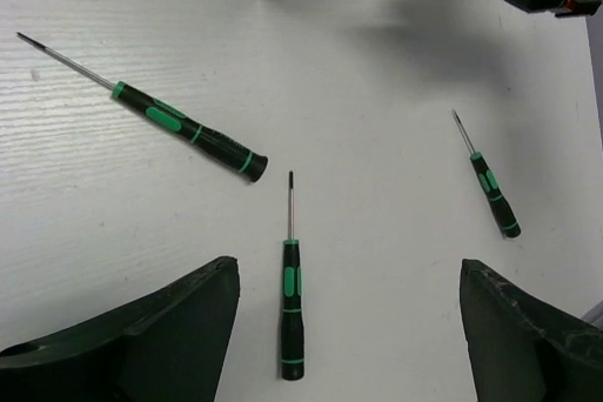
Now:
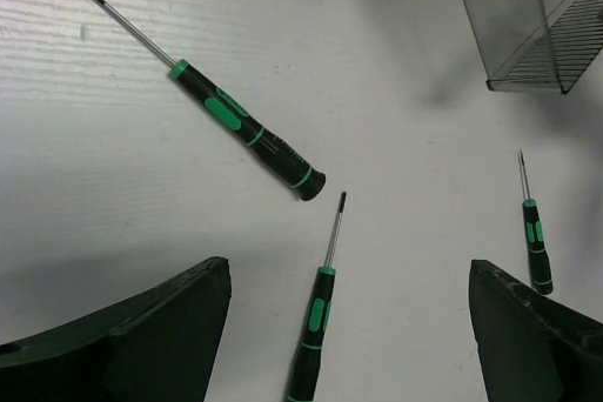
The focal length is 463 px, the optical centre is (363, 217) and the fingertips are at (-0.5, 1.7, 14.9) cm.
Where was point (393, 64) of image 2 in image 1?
[308, 56]
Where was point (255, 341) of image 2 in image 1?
[239, 313]
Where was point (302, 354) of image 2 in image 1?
[285, 319]
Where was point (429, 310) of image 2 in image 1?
[400, 266]
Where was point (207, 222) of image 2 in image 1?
[172, 215]
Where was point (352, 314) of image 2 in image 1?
[324, 278]
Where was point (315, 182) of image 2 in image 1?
[258, 164]
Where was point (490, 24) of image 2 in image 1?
[380, 4]
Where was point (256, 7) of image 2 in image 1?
[175, 30]
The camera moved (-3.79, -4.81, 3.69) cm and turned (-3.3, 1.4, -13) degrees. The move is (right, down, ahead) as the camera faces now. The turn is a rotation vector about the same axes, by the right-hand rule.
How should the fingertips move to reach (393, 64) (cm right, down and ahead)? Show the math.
Same point in image 1: (308, 56)
Lens distortion: small
Without the rotation = (308, 56) rotated by (3.3, -1.4, 13) degrees = (337, 15)
Shift in x = 337 - 393 = -56 px
Pixels from centre = 337 - 363 = -26 px
Depth = (focal length * move right - pixels from centre * move ahead) / shift = (463 * (-3.79) - (-26) * 3.69) / (-56) = (-1754.77 - (-95.94)) / (-56) = -1658.83 / (-56) = 29.6 cm
Right of the camera = (x - centre x) * depth / focal length = (393 - 363) * 29.6 / 463 = 1.9 cm
Down from the camera = (y - centre y) * depth / focal length = (64 - 217) * 29.6 / 463 = -9.8 cm
Offset = (right, down, depth) - fingertips = (1.9, -9.8, 29.6) - (-0.5, 1.7, 14.9) = (2.4, -11.5, 14.7) cm
Is that point where the fingertips would close? no
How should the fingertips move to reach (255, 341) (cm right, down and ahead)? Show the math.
Same point in image 1: (239, 313)
Lens distortion: small
Without the rotation = (239, 313) rotated by (3.3, -1.4, 13) degrees = (213, 255)
Shift in y = 255 - 341 = -86 px
Pixels from centre = 255 - 217 = 38 px
Depth = (focal length * move down - pixels from centre * move ahead) / shift = (463 * (-4.81) - 38 * 3.69) / (-86) = (-2227.03 - 140.22) / (-86) = -2367.25 / (-86) = 27.5 cm
Right of the camera = (x - centre x) * depth / focal length = (255 - 363) * 27.5 / 463 = -6.4 cm
Down from the camera = (y - centre y) * depth / focal length = (341 - 217) * 27.5 / 463 = 7.4 cm
Offset = (right, down, depth) - fingertips = (-6.4, 7.4, 27.5) - (-0.5, 1.7, 14.9) = (-5.9, 5.7, 12.6) cm
Is that point where the fingertips would close? no
